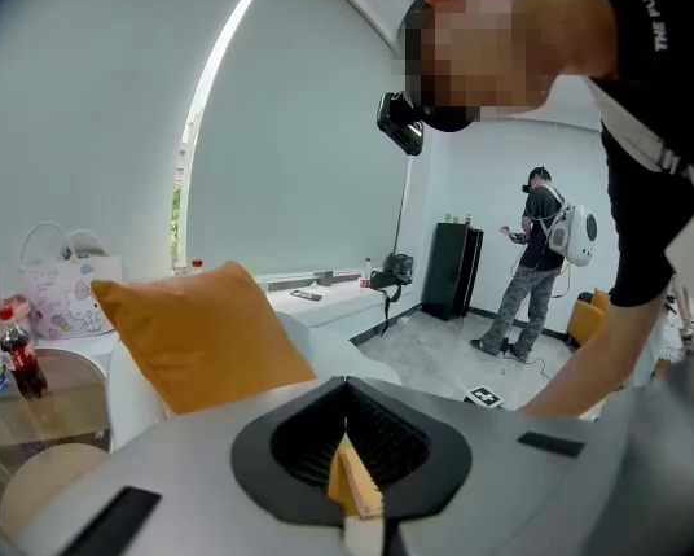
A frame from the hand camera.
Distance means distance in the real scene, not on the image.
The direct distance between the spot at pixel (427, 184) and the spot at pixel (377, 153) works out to 62 centimetres.
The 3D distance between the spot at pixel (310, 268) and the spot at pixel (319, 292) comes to 15 centimetres.
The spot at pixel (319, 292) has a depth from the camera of 112 centimetres.
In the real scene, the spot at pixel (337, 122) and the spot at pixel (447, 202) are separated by 185 centimetres, point to point.
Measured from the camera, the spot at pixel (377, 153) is 131 centimetres away.
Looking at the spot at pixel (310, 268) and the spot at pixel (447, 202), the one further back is the spot at pixel (447, 202).
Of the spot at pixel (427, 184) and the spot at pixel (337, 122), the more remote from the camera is the spot at pixel (427, 184).
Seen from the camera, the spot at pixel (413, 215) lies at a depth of 175 centimetres.
